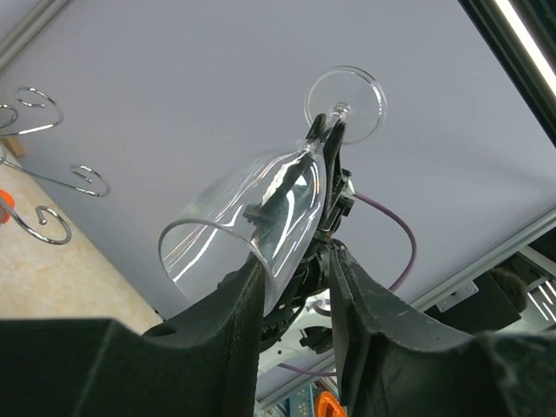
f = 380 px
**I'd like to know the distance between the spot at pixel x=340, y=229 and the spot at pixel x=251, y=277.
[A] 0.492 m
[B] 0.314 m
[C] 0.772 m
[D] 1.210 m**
C

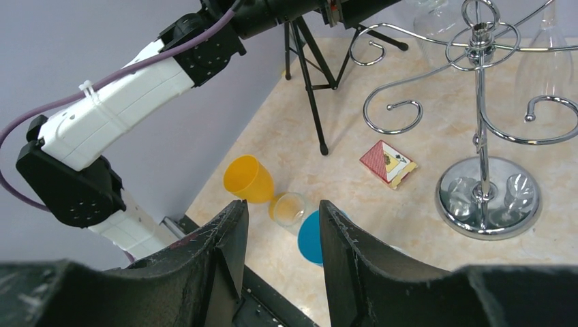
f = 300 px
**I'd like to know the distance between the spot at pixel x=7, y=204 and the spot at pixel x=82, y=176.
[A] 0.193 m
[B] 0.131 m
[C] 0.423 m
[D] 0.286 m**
C

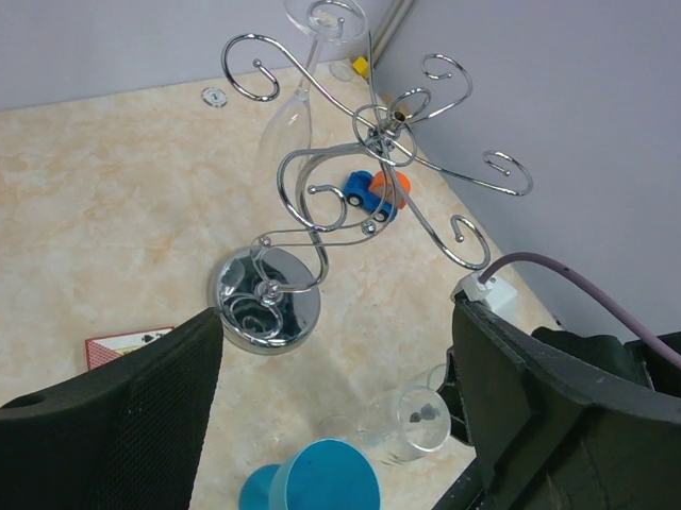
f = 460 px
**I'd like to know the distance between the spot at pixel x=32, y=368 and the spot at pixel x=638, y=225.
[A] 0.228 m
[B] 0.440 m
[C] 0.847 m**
C

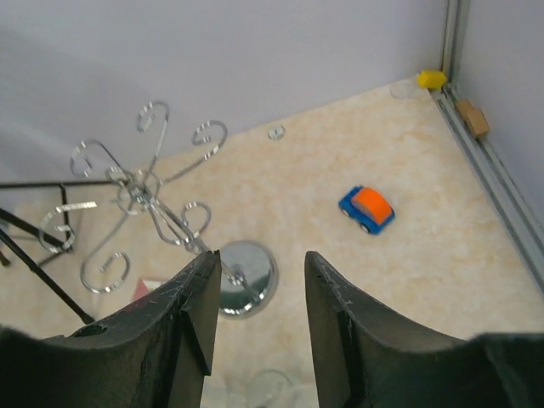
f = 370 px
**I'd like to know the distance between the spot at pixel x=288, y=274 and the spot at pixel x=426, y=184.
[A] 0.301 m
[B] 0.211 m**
A

